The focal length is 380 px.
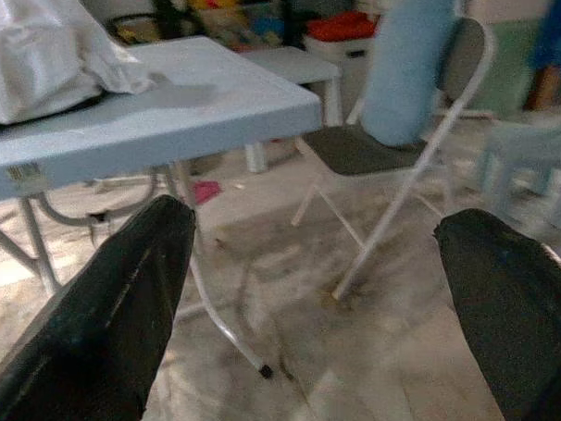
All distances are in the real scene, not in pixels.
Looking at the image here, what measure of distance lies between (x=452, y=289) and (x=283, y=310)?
3.396 ft

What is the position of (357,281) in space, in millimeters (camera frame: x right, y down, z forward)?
(238, 219, 1156)

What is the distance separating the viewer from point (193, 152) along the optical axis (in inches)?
20.44

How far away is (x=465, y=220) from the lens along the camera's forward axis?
9.3cm

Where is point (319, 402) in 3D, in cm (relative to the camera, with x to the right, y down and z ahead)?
(9.2, 44.9, 88.4)

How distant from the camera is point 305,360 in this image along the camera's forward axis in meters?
0.966

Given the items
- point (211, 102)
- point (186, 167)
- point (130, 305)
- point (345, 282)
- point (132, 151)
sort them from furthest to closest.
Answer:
1. point (345, 282)
2. point (186, 167)
3. point (211, 102)
4. point (132, 151)
5. point (130, 305)

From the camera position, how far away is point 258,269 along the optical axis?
4.087 ft

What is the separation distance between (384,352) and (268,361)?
0.976 feet

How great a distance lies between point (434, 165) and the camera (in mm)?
961

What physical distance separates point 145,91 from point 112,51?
0.261 feet

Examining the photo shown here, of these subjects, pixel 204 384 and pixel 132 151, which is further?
pixel 204 384

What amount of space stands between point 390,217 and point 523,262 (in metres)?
0.960

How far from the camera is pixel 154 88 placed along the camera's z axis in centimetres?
67.5

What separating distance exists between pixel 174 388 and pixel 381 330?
0.554 meters

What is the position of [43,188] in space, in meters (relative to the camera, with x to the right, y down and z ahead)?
(-0.295, -0.028, 0.469)

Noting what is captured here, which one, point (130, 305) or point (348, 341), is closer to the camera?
point (130, 305)

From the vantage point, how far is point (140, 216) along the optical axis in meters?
0.085

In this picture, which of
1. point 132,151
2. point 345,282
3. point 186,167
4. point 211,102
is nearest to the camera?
point 132,151

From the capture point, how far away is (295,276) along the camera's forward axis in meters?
1.200

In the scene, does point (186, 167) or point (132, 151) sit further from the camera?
point (186, 167)

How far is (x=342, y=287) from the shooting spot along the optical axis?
1094 millimetres

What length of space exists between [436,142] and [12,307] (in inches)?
54.53
